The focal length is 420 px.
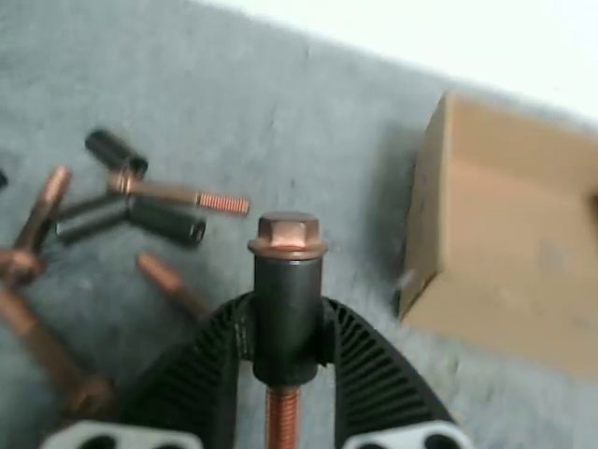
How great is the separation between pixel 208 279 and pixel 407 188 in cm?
14.6

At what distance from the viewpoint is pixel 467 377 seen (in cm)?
19.7

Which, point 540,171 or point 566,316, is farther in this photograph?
point 540,171

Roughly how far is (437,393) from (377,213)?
4.30 inches

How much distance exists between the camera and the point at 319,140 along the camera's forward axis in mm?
299

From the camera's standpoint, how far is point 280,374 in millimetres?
114

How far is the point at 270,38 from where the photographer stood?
1.279ft

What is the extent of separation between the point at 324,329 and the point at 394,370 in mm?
28

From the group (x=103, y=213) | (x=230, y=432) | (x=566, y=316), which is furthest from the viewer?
(x=103, y=213)

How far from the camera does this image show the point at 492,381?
0.651 ft

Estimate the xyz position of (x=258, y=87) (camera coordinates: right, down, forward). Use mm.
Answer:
(-41, -108, 331)

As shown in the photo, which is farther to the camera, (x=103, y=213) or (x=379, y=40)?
(x=379, y=40)

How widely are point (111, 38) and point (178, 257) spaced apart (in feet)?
0.751

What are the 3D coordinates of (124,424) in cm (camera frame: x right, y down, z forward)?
(-3.2, 3.4, 7.2)

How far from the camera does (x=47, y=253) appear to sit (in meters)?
0.200

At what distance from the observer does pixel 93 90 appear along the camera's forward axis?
0.290 metres

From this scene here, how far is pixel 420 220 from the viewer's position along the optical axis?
22.6cm

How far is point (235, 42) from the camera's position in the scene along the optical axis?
0.372 m

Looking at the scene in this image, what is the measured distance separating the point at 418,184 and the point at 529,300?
0.349ft

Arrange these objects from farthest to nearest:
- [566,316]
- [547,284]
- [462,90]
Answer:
[462,90], [547,284], [566,316]

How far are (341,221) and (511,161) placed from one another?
0.456ft

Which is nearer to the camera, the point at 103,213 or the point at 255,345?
the point at 255,345

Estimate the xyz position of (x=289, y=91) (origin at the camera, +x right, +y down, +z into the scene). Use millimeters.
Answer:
(-17, -106, 336)
